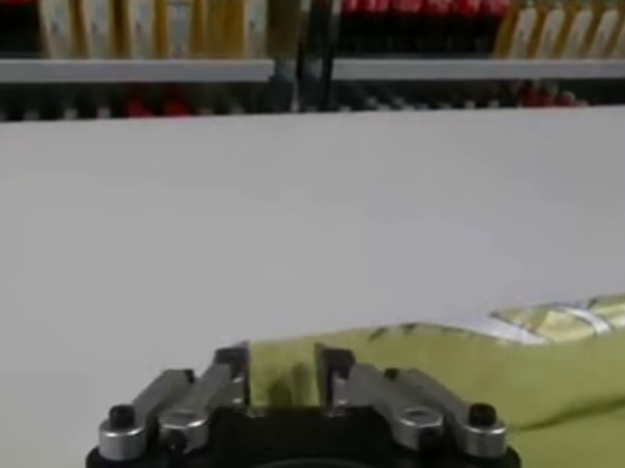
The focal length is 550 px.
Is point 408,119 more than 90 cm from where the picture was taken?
no
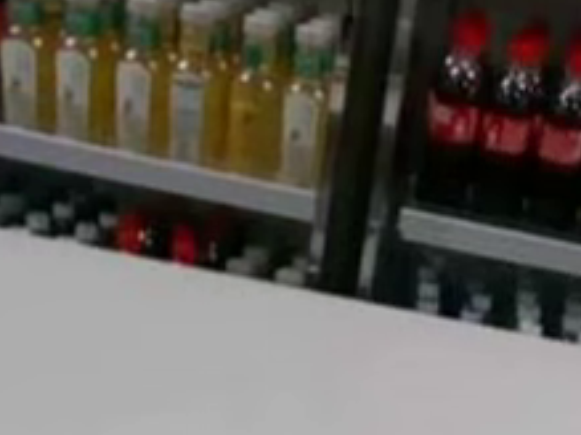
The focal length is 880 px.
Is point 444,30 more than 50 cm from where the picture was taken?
yes
